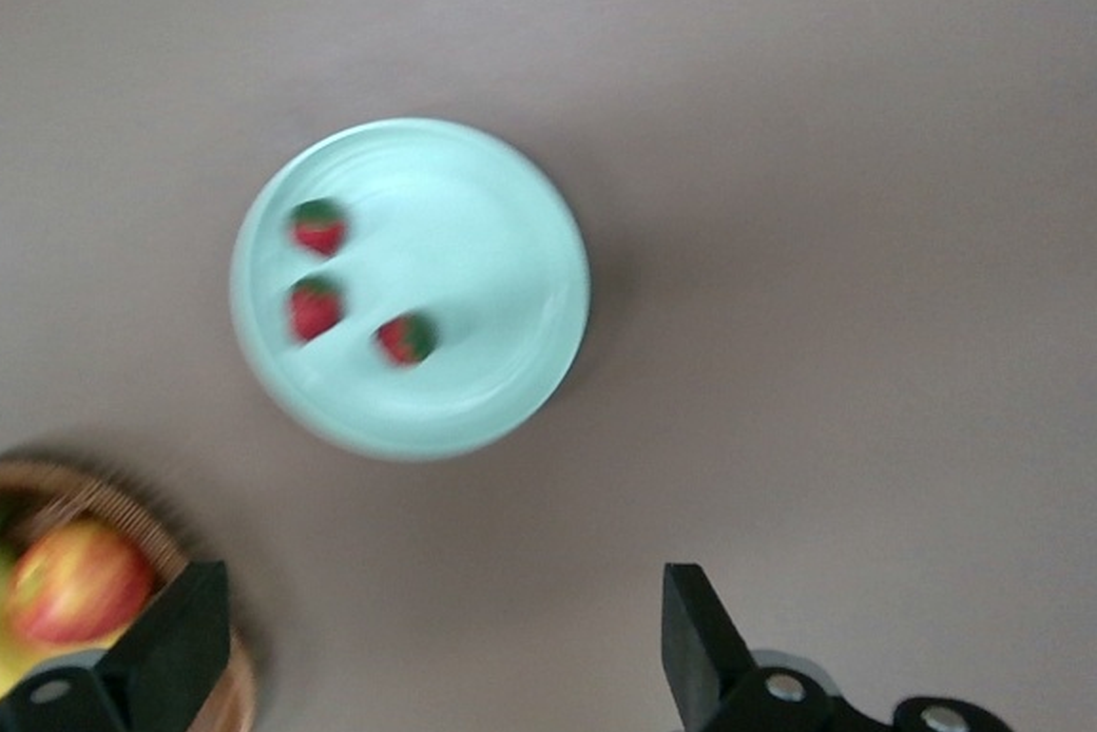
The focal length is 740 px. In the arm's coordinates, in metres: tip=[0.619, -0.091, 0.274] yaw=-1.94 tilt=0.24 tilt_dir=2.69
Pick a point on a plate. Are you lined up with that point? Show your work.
Plate: pixel (464, 236)
Going straight down, the gripper lands at: (485, 254)
Offset right in the image: about -0.012 m
Offset up in the image: about 0.011 m
Image right, in the arm's axes = (cos(yaw), sin(yaw)) = (cos(-1.94), sin(-1.94)) = (-0.361, -0.933)
Image up, in the arm's axes = (-sin(yaw), cos(yaw)) = (0.933, -0.361)
Move = offset right * image right + offset up * image up = -0.012 * (-0.361, -0.933) + 0.011 * (0.933, -0.361) = (0.015, 0.007) m
New position = tip + move = (0.619, -0.091) + (0.015, 0.007) = (0.634, -0.084) m
Distance to move = sqrt(0.015^2 + 0.007^2) = 0.017 m
Lined up (within 0.02 m)? 0.017 < 0.02, so yes
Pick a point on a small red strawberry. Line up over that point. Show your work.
Small red strawberry: pixel (318, 221)
Going straight down, the gripper lands at: (485, 254)
Offset right in the image: about -0.093 m
Offset up in the image: about 0.024 m
Image right, in the arm's axes = (cos(yaw), sin(yaw)) = (cos(-1.94), sin(-1.94)) = (-0.361, -0.933)
Image up, in the arm's axes = (-sin(yaw), cos(yaw)) = (0.933, -0.361)
Move = offset right * image right + offset up * image up = -0.093 * (-0.361, -0.933) + 0.024 * (0.933, -0.361) = (0.056, 0.078) m
New position = tip + move = (0.619, -0.091) + (0.056, 0.078) = (0.675, -0.013) m
Distance to move = sqrt(0.056^2 + 0.078^2) = 0.096 m
Lined up before moving (within 0.02 m)? 0.096 >= 0.02, so no
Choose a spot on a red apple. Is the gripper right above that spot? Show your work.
Red apple: pixel (80, 582)
Going straight down, the gripper lands at: (485, 254)
Offset right in the image: about -0.243 m
Offset up in the image: about -0.180 m
Image right, in the arm's axes = (cos(yaw), sin(yaw)) = (cos(-1.94), sin(-1.94)) = (-0.361, -0.933)
Image up, in the arm's axes = (-sin(yaw), cos(yaw)) = (0.933, -0.361)
Move = offset right * image right + offset up * image up = -0.243 * (-0.361, -0.933) + (-0.180) * (0.933, -0.361) = (-0.080, 0.292) m
New position = tip + move = (0.619, -0.091) + (-0.080, 0.292) = (0.539, 0.201) m
Distance to move = sqrt((-0.080)^2 + 0.292^2) = 0.303 m
Lined up (within 0.02 m)? 0.303 >= 0.02, so no
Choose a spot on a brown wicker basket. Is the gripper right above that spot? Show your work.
Brown wicker basket: pixel (56, 491)
Going straight down, the gripper lands at: (485, 254)
Offset right in the image: about -0.274 m
Offset up in the image: about -0.143 m
Image right, in the arm's axes = (cos(yaw), sin(yaw)) = (cos(-1.94), sin(-1.94)) = (-0.361, -0.933)
Image up, in the arm's axes = (-sin(yaw), cos(yaw)) = (0.933, -0.361)
Move = offset right * image right + offset up * image up = -0.274 * (-0.361, -0.933) + (-0.143) * (0.933, -0.361) = (-0.035, 0.307) m
New position = tip + move = (0.619, -0.091) + (-0.035, 0.307) = (0.584, 0.216) m
Distance to move = sqrt((-0.035)^2 + 0.307^2) = 0.309 m
Lined up (within 0.02 m)? 0.309 >= 0.02, so no
